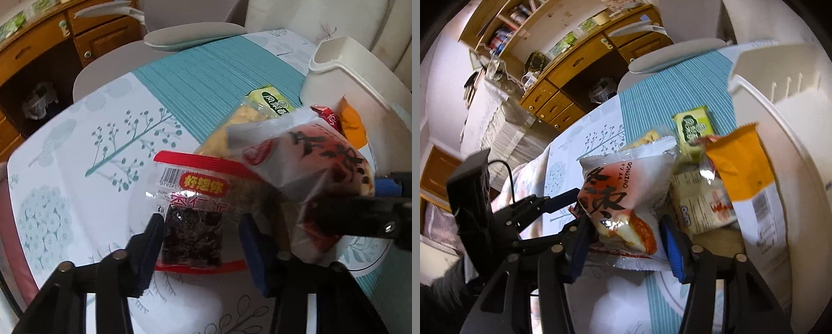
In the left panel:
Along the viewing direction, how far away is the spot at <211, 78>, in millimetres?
229 mm
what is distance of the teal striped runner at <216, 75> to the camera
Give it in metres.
0.234 m
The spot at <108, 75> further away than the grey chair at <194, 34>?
yes
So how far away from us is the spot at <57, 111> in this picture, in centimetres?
94.7 cm
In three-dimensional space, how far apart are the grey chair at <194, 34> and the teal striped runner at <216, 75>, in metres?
0.103 m
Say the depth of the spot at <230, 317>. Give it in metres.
0.111 m
